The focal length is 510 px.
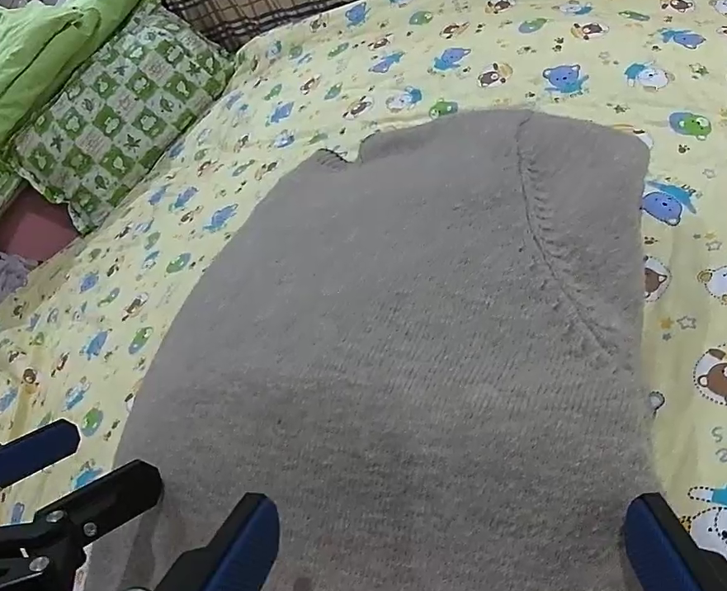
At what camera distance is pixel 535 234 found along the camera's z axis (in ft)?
0.597

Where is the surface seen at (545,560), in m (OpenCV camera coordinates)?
(0.044, 0.067, 0.110)

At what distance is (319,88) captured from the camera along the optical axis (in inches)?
19.89

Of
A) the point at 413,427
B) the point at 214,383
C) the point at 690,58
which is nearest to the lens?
the point at 413,427

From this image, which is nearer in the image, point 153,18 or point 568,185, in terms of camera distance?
point 568,185

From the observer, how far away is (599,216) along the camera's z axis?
184mm

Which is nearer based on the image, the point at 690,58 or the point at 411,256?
the point at 411,256

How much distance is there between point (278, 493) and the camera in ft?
0.510

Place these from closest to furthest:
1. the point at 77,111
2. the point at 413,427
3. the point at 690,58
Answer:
the point at 413,427 < the point at 690,58 < the point at 77,111

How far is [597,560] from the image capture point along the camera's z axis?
0.104 metres

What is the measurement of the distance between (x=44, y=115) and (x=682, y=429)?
79.3 centimetres

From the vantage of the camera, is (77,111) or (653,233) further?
(77,111)

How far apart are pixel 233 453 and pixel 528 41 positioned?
36.9 centimetres

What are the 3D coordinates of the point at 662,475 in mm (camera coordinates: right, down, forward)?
(98, 58, 140)

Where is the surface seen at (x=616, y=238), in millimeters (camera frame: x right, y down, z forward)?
(94, -24, 176)

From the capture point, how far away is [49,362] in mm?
413

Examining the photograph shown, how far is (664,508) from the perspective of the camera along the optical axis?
0.087m

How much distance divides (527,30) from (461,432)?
1.198 feet

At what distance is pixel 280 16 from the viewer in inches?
24.75

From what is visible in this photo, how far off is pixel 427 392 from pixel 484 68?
31.6cm

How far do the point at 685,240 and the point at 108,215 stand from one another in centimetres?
66.1

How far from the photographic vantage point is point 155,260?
0.445 metres

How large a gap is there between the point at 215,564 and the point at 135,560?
121mm
